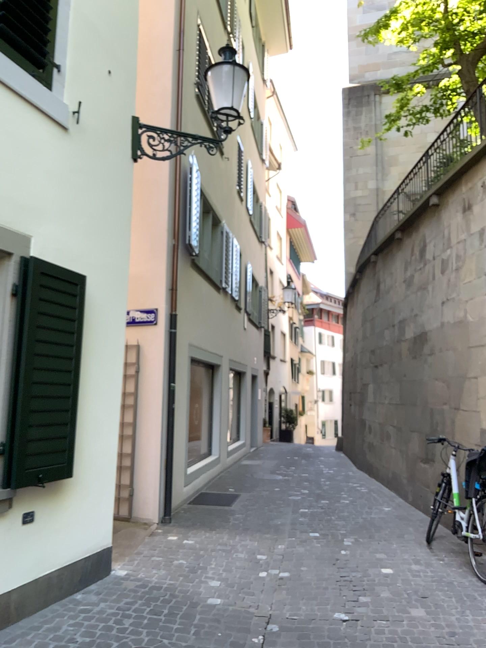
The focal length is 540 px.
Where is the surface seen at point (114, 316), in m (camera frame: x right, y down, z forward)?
(-1.14, -0.05, 4.79)

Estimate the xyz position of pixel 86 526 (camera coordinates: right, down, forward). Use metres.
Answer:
(-1.26, 1.63, 4.33)

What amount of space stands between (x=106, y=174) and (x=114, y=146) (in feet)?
1.12

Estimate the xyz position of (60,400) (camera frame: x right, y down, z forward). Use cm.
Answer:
(-132, 56, 391)

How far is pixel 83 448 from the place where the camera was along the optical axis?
4.34 m

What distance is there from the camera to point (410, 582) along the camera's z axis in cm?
444

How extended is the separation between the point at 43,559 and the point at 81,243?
2367mm

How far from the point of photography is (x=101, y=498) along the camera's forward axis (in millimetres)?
4559

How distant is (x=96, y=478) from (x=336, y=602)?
212cm

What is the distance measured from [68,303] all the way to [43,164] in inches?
40.0

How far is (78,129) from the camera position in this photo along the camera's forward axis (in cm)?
434

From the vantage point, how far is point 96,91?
459 cm

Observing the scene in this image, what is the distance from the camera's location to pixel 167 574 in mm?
4609

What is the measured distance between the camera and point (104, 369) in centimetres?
459

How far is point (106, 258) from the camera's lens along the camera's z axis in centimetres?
473

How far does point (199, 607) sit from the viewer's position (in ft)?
13.0
